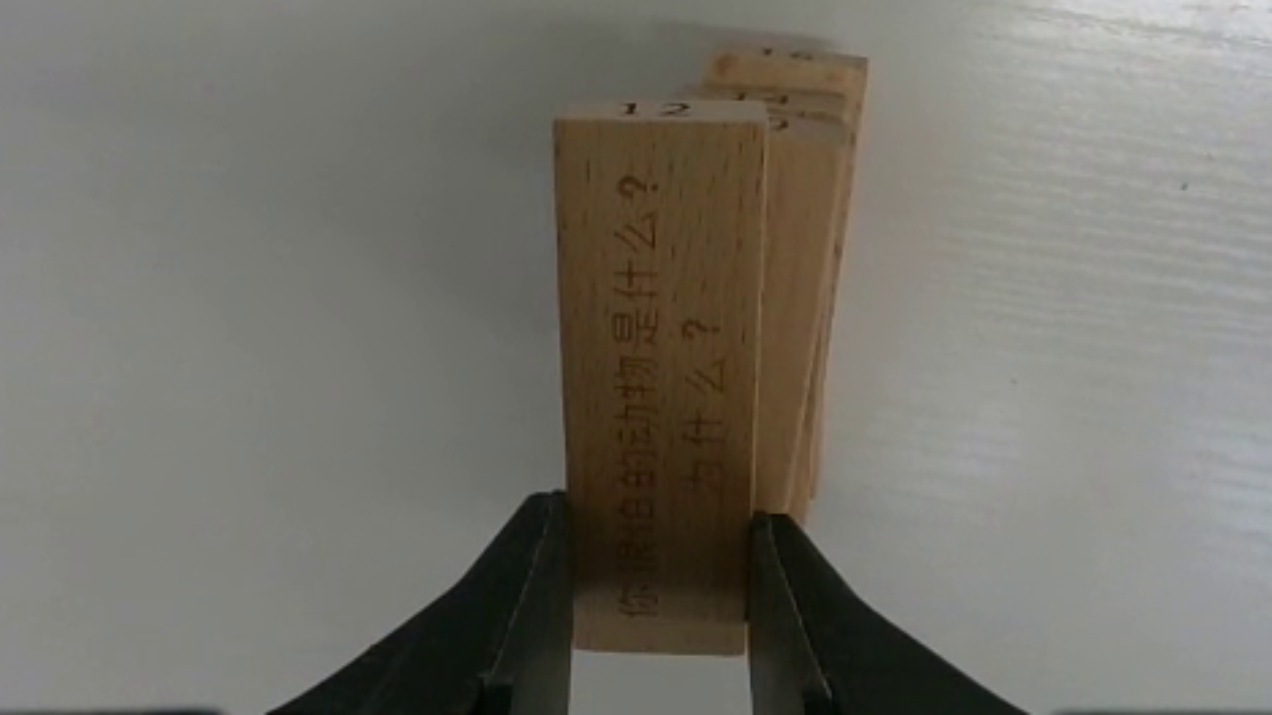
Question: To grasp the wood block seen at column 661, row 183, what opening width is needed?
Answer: ~2.4 centimeters

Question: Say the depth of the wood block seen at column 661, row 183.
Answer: ~12.4 centimeters

